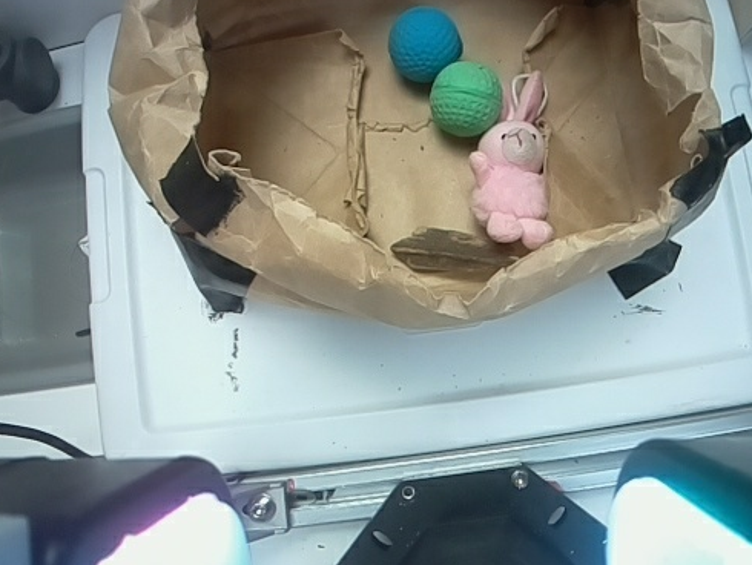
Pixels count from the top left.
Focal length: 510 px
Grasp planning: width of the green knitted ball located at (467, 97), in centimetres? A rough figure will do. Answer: Roughly 4 cm.
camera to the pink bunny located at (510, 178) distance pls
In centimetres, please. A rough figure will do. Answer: Roughly 27 cm.
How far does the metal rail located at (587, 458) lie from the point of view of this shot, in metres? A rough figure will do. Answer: Roughly 0.28 m.
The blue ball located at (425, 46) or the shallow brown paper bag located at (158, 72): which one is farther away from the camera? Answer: The blue ball.
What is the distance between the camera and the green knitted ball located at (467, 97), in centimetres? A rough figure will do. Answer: Roughly 27 cm.
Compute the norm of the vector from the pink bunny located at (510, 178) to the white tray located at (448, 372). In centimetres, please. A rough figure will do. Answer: Roughly 11 cm.
